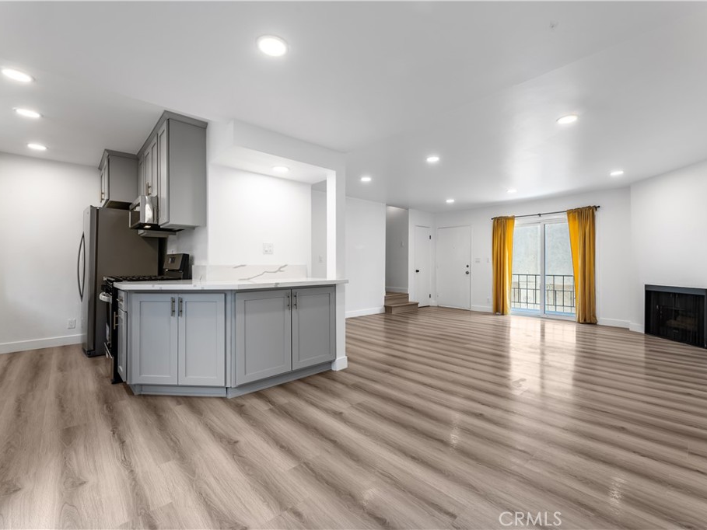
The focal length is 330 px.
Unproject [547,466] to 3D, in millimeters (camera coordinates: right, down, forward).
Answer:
(1102, 1143, 1882)

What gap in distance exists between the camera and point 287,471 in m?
1.85

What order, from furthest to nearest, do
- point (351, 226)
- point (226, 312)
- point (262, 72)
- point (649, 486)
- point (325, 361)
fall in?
point (351, 226) > point (325, 361) > point (226, 312) > point (262, 72) > point (649, 486)

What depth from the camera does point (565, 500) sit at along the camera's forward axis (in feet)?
5.30

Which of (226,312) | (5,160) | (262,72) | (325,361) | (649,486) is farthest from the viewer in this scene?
(5,160)

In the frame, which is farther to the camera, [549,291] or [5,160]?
[549,291]

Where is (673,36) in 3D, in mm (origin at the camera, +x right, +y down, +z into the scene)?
(1974, -1406, 2039)

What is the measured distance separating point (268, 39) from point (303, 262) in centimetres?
265

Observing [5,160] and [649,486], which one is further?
[5,160]

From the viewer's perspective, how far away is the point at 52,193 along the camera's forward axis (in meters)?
4.61

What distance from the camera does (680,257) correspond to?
4.96m

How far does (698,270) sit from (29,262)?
920 cm

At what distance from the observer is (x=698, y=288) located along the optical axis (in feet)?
15.3

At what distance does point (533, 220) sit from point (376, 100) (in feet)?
20.4

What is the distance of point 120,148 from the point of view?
13.8 feet

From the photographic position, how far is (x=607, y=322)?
21.0ft

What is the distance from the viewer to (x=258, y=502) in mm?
1612

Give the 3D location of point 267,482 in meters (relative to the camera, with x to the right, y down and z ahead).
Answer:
(-0.45, 1.14, 1.75)

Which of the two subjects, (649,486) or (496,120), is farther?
(496,120)

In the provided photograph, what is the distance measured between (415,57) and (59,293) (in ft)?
17.8

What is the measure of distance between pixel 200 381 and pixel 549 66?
3462 mm

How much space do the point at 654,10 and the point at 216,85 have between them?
2.55 metres

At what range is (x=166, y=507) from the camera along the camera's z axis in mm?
1566
